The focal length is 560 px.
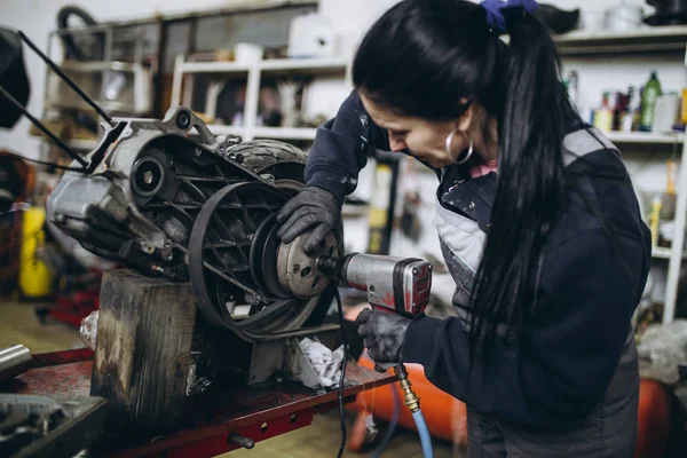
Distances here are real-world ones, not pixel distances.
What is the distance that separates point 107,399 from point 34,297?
3.94m

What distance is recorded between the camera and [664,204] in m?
2.72

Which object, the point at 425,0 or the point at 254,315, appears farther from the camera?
the point at 254,315

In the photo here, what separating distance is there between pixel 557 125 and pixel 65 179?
0.85m

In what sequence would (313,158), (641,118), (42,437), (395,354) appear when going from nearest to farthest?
1. (42,437)
2. (395,354)
3. (313,158)
4. (641,118)

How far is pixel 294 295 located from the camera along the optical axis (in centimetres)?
124

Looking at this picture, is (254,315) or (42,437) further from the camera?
(254,315)

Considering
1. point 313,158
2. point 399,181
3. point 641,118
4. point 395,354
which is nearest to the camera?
point 395,354

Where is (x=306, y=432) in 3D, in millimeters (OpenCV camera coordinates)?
(-162, 882, 2420)

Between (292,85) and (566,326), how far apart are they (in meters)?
3.76

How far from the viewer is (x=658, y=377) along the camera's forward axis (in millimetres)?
2035

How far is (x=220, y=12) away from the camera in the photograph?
188 inches

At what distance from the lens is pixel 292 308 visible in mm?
1315

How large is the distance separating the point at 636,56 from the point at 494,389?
276cm

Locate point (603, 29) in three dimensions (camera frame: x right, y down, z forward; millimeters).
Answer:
(1343, -1030, 2875)

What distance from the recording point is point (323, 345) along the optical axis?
4.52 ft

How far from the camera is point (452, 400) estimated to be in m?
2.16

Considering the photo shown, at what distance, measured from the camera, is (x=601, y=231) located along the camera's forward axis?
2.63 ft

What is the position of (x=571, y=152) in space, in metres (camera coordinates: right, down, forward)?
(0.35, -0.12, 0.87)

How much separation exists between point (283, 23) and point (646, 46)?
8.48ft

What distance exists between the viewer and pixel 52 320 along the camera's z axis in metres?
3.84

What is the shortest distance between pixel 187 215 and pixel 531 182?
2.07 feet
